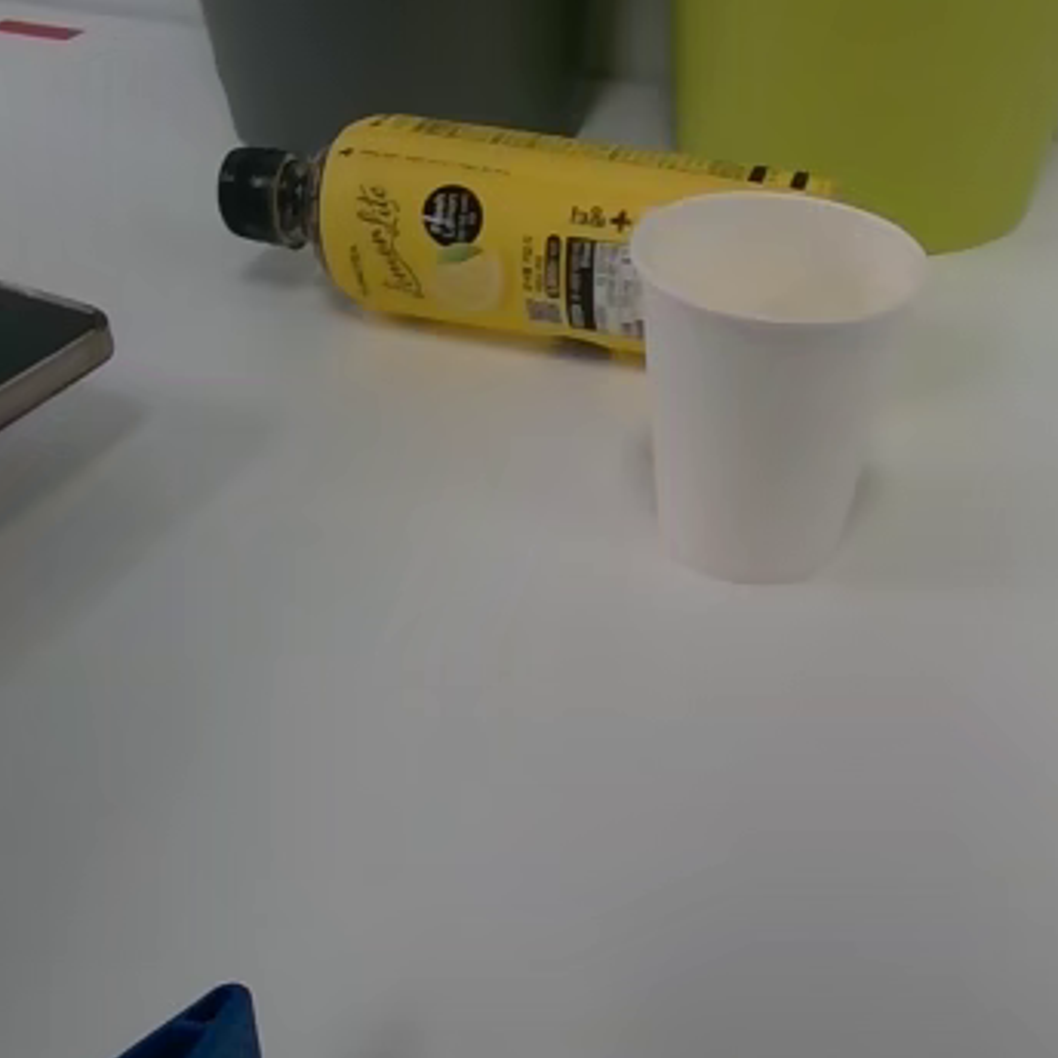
Q1. Estimate the white paper cup at [770, 382]'s real width, not how big it looks in the image. I need it in cm. A rough figure will do. Use a full sentence.
A1. The white paper cup at [770, 382] measures 6 cm across.

Q2. Pick the nearer of the yellow-labelled plastic bottle at [496, 235] and the black phone at [16, 352]. Use a full sentence.
A2. Of the two, the yellow-labelled plastic bottle at [496, 235] and the black phone at [16, 352], the one nearest the camera is the black phone.

Q3. Compute the real length of the white paper cup at [770, 382]. I need it in cm. A rough figure will do. Use a full sentence.
A3. Judging from the image, the white paper cup at [770, 382] is about 10 cm long.

